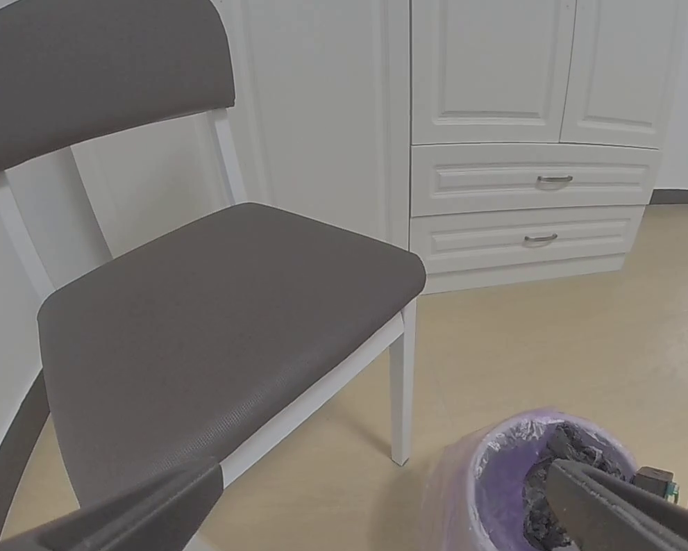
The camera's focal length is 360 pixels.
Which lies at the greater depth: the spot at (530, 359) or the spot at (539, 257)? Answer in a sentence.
That would be the spot at (539, 257).

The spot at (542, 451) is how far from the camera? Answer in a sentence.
The spot at (542, 451) sits about 41.9 cm away.

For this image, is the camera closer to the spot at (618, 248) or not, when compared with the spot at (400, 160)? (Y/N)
N

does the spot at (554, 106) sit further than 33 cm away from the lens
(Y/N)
Y

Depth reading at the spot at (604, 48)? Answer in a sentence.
It's roughly 66.2 cm from the lens.

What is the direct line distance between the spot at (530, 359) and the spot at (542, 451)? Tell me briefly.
roughly 42.0 cm

